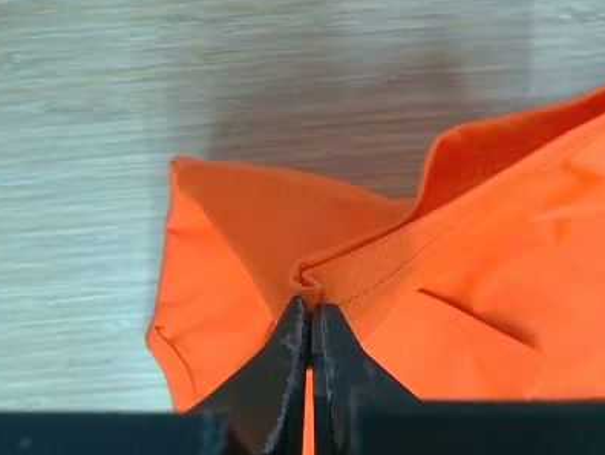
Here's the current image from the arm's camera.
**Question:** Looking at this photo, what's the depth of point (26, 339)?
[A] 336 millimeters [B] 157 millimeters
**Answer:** A

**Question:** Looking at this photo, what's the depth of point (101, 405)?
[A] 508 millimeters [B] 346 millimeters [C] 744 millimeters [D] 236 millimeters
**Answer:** B

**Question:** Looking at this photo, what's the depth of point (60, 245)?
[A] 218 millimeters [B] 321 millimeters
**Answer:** B

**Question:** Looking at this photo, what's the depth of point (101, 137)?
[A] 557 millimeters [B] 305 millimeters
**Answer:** B

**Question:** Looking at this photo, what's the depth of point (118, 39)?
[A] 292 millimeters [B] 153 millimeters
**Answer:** A

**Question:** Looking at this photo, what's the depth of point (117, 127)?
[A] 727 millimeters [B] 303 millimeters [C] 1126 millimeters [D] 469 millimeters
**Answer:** B

